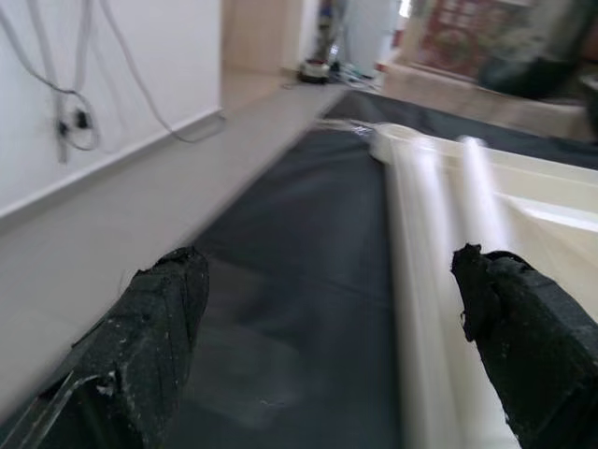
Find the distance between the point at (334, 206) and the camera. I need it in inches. Approximately 14.3 inches
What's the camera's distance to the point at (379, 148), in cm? Approximately 45.0 centimetres
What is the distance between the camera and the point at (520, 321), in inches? Approximately 3.0 inches
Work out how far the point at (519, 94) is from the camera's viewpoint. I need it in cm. Approximately 89.0 centimetres
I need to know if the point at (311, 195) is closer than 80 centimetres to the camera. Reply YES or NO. YES
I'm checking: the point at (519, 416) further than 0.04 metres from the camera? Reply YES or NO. YES
